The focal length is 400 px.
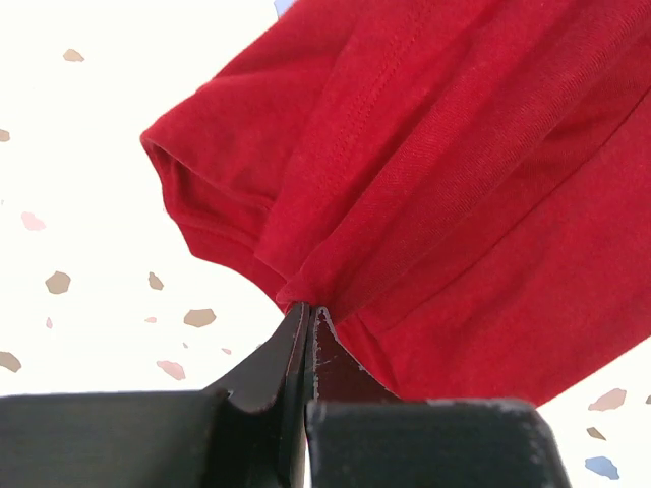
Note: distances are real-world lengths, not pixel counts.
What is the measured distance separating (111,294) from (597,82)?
277 millimetres

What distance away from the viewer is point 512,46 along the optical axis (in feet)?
0.483

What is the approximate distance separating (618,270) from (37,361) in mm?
350

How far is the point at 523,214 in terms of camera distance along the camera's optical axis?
0.639 feet

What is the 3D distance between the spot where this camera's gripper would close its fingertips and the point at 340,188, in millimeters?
57

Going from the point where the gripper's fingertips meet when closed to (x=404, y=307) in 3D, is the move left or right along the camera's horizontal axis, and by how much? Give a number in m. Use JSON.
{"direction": "right", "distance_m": 0.047}

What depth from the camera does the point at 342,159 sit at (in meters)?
0.170

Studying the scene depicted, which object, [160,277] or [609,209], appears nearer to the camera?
[609,209]

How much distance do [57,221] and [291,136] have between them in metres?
0.152

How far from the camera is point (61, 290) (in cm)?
24.2

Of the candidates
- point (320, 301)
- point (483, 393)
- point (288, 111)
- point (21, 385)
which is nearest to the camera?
point (320, 301)

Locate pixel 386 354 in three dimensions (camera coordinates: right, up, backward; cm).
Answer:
(3.0, -6.0, -22.2)

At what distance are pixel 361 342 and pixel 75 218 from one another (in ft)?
0.583

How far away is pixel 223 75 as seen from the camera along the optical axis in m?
0.183

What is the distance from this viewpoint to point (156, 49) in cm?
19.6

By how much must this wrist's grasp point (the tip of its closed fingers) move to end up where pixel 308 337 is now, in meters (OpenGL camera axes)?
(0.002, 0.000, 0.040)

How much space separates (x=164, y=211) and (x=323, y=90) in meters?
0.111

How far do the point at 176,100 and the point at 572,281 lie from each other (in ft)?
0.728

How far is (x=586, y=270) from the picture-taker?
19.8 centimetres

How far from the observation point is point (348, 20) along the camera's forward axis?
171mm

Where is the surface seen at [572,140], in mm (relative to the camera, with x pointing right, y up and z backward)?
(110, 49, -180)

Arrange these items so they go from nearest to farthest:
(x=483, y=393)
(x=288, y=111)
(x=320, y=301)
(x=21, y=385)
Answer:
(x=320, y=301) < (x=288, y=111) < (x=483, y=393) < (x=21, y=385)

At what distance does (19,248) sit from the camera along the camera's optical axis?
23.8 cm

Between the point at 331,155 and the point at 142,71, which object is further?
the point at 142,71

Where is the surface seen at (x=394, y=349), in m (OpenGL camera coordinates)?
(0.035, -0.057, -0.222)

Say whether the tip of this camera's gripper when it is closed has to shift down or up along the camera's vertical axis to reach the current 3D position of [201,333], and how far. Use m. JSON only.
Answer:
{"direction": "down", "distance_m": 0.027}

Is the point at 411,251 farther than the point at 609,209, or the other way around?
the point at 609,209
